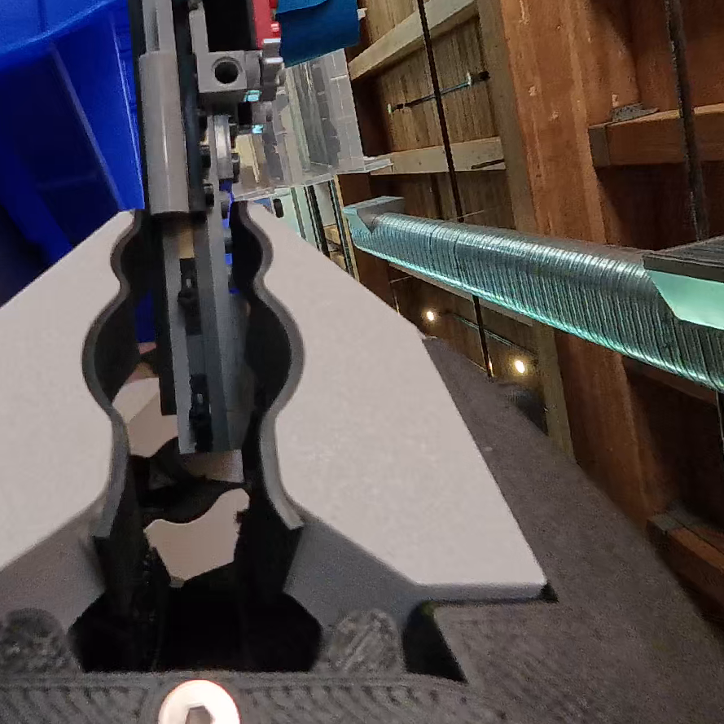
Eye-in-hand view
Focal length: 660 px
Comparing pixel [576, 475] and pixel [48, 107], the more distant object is pixel [48, 107].
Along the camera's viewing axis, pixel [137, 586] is 0.201 m out.
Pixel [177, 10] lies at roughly 0.124 m from the camera.
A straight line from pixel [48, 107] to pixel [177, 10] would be 0.081 m long.
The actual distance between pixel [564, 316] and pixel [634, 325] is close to 0.542 m.
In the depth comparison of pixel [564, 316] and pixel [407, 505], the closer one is pixel [407, 505].
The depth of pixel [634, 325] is 3.021 m.
